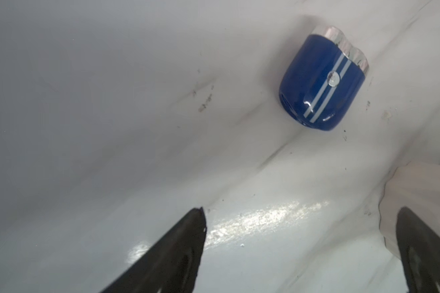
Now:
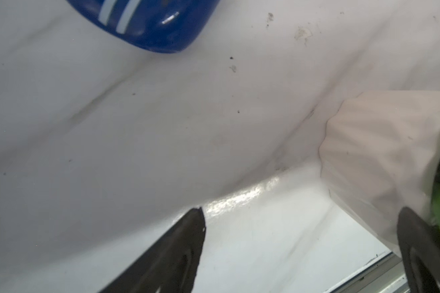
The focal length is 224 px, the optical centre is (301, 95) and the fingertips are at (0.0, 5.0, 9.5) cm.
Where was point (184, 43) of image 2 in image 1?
[332, 126]
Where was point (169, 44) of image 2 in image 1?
[327, 127]
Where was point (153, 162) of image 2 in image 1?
[295, 200]
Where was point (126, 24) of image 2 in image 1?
[316, 119]
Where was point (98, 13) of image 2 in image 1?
[304, 112]
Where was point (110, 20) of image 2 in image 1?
[309, 116]
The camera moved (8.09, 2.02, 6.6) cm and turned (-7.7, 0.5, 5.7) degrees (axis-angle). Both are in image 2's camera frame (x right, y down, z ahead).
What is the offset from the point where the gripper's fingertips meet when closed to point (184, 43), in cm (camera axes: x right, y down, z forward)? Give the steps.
Same point in image 1: (332, 126)
Lens distortion: small
Without the rotation = (332, 126) rotated by (7.7, -0.5, -5.7) degrees = (331, 93)
Shift in x = 331 - 184 = 147 px
Pixels from centre = 331 - 301 = 30 px
Depth = (focal length * move right - pixels from centre * move ahead) / shift = (224 * 8.09 - 30 * 6.6) / 147 = (1812.16 - 198) / 147 = 1614.16 / 147 = 11.0 cm
Right of the camera ~ -5.8 cm
Down from the camera ~ -2.4 cm
Offset = (right, down, depth) - fingertips = (-5.8, -2.4, 11.0) - (0.0, 5.0, 9.5) = (-5.8, -7.4, 1.5) cm
If I closed now, would that point be between the fingertips? no
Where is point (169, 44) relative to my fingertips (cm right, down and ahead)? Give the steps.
Same point in image 1: (327, 127)
Lens distortion: small
Without the rotation = (327, 127) rotated by (7.7, -0.5, -5.7) degrees = (326, 94)
Shift in x = 326 - 169 = 157 px
Pixels from centre = 326 - 301 = 25 px
Depth = (focal length * move right - pixels from centre * move ahead) / shift = (224 * 8.09 - 25 * 6.6) / 157 = (1812.16 - 165) / 157 = 1647.16 / 157 = 10.5 cm
Right of the camera ~ -6.3 cm
Down from the camera ~ -2.2 cm
Offset = (right, down, depth) - fingertips = (-6.3, -2.2, 10.5) - (0.0, 5.0, 9.5) = (-6.3, -7.2, 1.0) cm
If I closed now, would that point be between the fingertips? no
